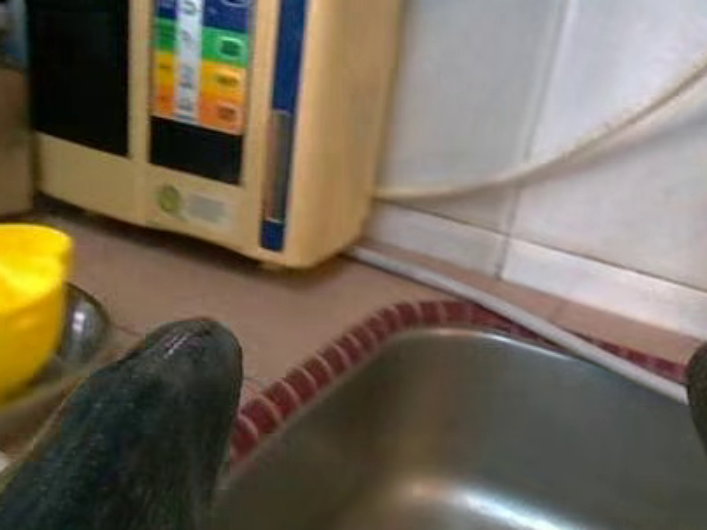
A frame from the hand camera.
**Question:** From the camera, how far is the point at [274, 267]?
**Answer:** 50.6 cm

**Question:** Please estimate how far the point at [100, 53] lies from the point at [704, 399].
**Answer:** 45.9 cm

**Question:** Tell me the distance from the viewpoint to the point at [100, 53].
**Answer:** 47.2 cm

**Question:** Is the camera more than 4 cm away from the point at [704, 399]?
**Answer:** Yes

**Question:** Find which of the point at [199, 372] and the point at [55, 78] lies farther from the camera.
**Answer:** The point at [55, 78]

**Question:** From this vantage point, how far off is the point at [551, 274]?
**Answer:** 55.1 cm

